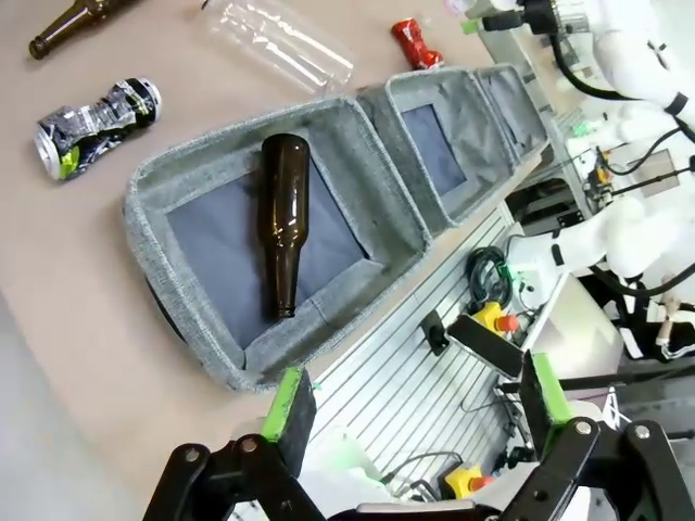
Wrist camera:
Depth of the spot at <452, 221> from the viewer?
Around 49.9 cm.
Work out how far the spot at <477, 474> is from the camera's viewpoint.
I'd say 69.0 cm.
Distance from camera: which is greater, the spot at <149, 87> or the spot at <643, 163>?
the spot at <643, 163>
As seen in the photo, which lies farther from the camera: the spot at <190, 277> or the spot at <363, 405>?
Farther: the spot at <363, 405>
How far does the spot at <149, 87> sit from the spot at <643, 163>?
Looks like 263.5 cm.
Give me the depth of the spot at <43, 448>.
It's about 24.6 cm away.
